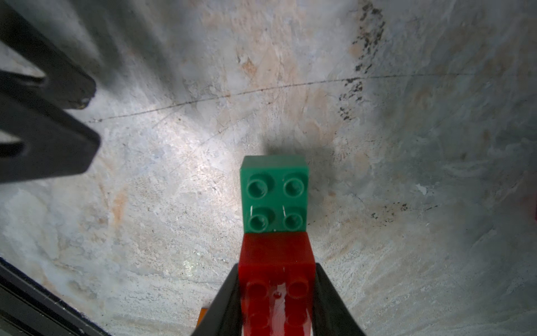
to point at the red brick at (275,252) how must the gripper move in left right and up down
A rough figure will do.
1 mm right; 20 mm up
My hand camera: how far up or down to the green brick at (274,194) from my aim? A rough figure will do.
38 mm up
how far forward must the claw go to be level with the green brick at (274,194)
A rough figure will do.
10 mm
